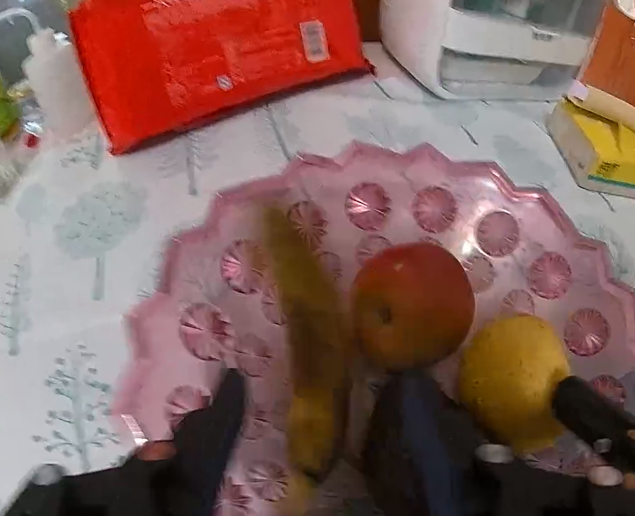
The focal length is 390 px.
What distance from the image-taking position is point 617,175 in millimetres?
297

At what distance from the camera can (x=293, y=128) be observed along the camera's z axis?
0.352 meters

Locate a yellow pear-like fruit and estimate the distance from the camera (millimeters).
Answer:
(511, 377), 137 millimeters

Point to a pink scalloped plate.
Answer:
(449,164)

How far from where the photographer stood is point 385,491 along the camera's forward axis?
0.443 feet

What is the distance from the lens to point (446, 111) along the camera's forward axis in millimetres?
381

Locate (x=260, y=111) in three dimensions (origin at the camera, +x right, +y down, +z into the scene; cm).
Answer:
(-5.8, -15.0, 37.1)

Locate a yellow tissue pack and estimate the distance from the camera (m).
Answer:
(618, 158), 0.284 m

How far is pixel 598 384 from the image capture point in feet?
0.545

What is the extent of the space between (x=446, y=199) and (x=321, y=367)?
0.133 m

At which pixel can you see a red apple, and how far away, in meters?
(414,305), 0.176 meters

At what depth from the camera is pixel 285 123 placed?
357 millimetres

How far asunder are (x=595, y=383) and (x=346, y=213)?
182 millimetres

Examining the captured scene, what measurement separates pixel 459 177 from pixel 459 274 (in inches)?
3.07

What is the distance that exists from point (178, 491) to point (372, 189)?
0.201m

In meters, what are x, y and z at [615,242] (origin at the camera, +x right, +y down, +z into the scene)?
(0.278, -0.020, 0.282)

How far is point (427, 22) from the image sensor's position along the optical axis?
325 millimetres

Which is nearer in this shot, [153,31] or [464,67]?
[153,31]

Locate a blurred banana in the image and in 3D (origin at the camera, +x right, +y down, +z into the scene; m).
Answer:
(311, 346), at (-0.003, 0.042, 0.182)

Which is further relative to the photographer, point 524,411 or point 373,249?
point 373,249

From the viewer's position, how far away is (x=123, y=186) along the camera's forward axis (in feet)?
1.015

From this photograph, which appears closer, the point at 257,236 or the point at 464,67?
the point at 257,236
